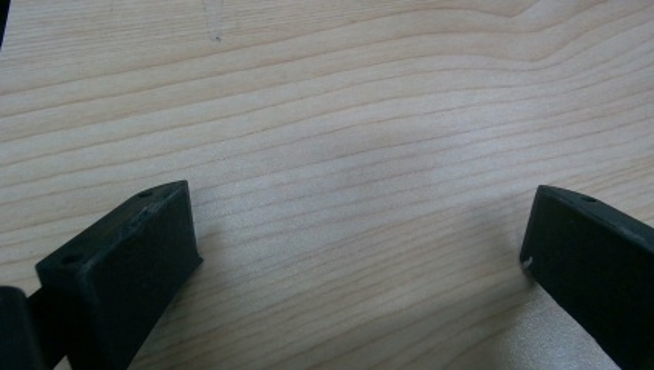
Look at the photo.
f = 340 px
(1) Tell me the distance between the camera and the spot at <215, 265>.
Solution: about 9.7 cm
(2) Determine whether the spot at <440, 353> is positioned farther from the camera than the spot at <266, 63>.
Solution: no
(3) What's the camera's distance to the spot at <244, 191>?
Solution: about 10.6 cm
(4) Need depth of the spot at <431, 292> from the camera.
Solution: about 9.4 cm
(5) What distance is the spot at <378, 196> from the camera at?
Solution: about 10.6 cm
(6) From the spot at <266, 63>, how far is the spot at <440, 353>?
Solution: about 11.2 cm
